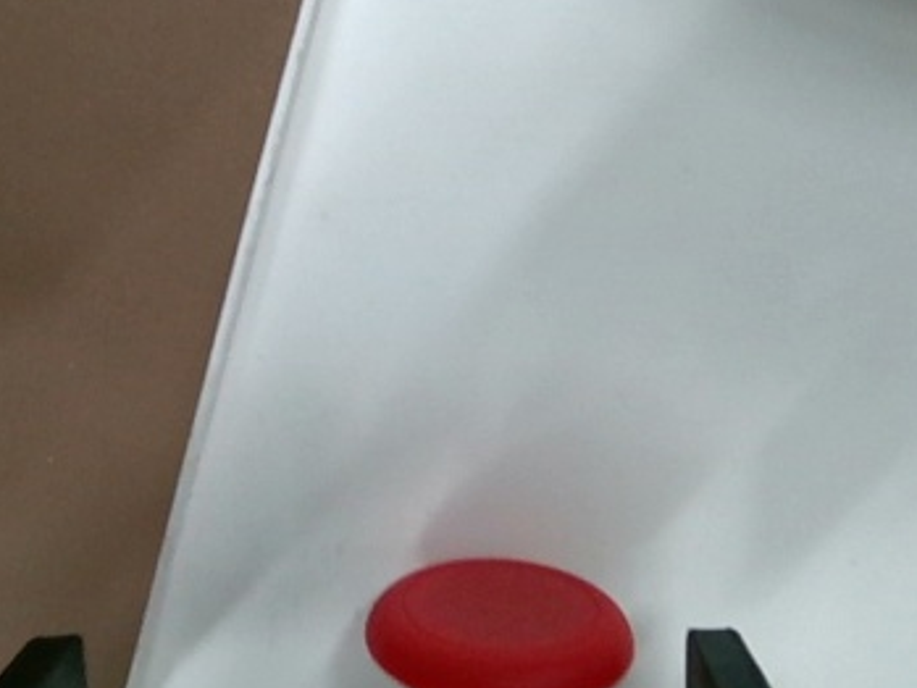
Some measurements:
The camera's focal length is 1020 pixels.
Am I to the right of the button seen at (500, 657), meaning I should slide left? (yes/no) No
